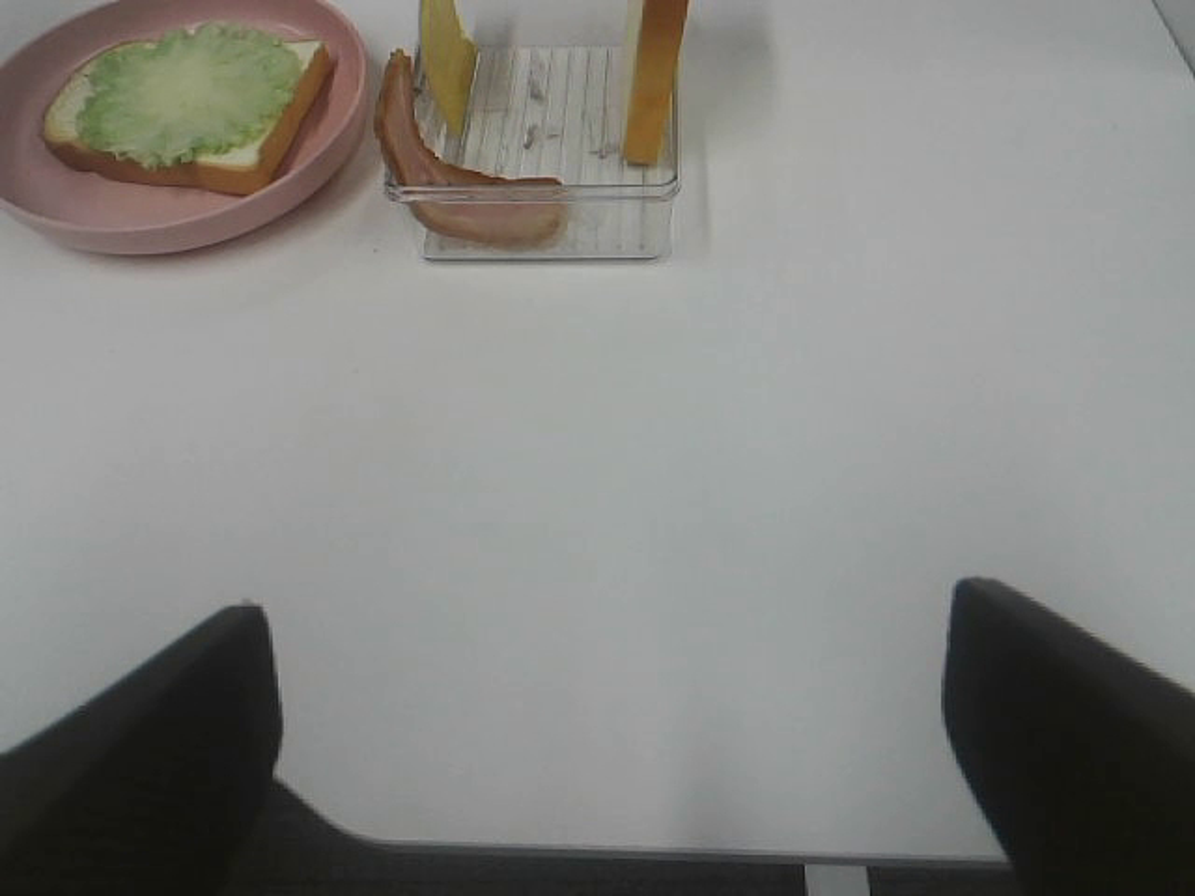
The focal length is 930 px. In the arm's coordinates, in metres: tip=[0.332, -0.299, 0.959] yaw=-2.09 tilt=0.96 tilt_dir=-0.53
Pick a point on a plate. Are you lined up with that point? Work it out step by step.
Plate: at (81, 210)
Spot straight below the gripper: (570, 890)
Offset right in the image ≈ -0.241 m
Offset up in the image ≈ 0.305 m
Image right, in the arm's axes = (cos(yaw), sin(yaw)) = (cos(-2.09), sin(-2.09)) = (-0.496, -0.868)
Image up, in the arm's axes = (-sin(yaw), cos(yaw)) = (0.868, -0.496)
Move = offset right × image right + offset up × image up = -0.241 × (-0.496, -0.868) + 0.305 × (0.868, -0.496) = (0.384, 0.058) m
New position = tip + move = (0.332, -0.299) + (0.384, 0.058) = (0.716, -0.241) m
Distance to move = √(0.384² + 0.058²) = 0.388 m
Lined up (within 0.02 m)? 0.388 ≥ 0.02, so no
